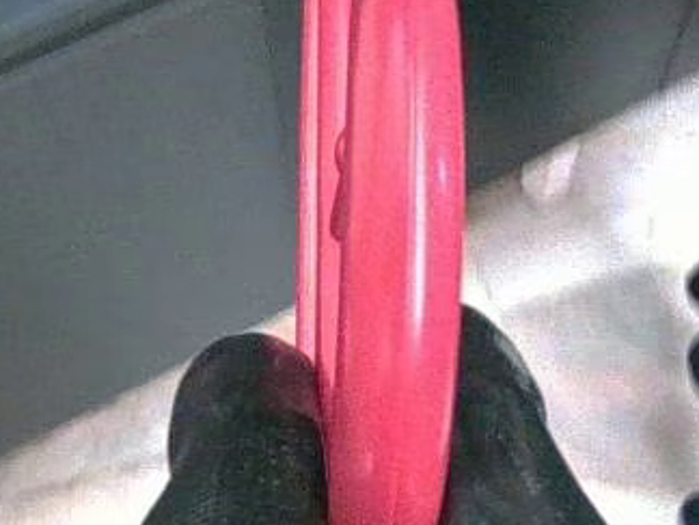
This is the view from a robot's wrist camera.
the point at (x=363, y=377) z distance from camera ... 63 mm
which farther the point at (x=361, y=312) vs the point at (x=85, y=459) ... The point at (x=85, y=459)
camera-to-point at (x=426, y=111) distance ... 65 mm
farther from camera (the point at (x=180, y=480) vs the point at (x=525, y=243)) ... The point at (x=525, y=243)
